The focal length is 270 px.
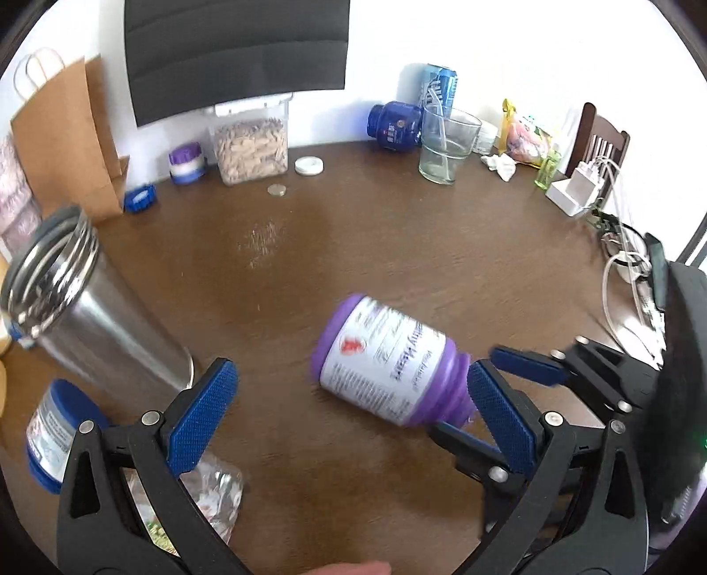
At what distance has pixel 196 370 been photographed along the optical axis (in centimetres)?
17.8

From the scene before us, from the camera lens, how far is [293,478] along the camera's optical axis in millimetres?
142

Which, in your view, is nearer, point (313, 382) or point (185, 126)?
point (313, 382)

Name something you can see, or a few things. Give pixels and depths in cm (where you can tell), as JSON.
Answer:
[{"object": "steel tumbler", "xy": [89, 319]}, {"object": "brown wooden table", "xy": [397, 247], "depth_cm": 27.8}, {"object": "purple bottle", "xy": [393, 361], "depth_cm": 14.0}]

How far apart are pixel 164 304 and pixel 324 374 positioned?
0.177 m

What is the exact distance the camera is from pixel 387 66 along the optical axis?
349 millimetres

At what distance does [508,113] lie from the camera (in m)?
0.421

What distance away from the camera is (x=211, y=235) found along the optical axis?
0.272 metres

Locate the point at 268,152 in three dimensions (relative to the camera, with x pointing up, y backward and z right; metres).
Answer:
(0.174, -0.318, -0.111)

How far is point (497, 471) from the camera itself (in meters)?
0.089

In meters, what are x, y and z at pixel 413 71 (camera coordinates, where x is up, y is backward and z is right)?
(0.375, -0.365, 0.108)

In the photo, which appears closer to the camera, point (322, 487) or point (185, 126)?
point (322, 487)

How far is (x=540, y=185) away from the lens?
1.389 ft

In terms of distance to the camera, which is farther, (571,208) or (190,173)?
(571,208)

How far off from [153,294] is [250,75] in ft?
0.812

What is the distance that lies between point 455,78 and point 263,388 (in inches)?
20.53

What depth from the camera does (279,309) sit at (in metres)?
0.222

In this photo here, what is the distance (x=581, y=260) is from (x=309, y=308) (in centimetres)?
39.5
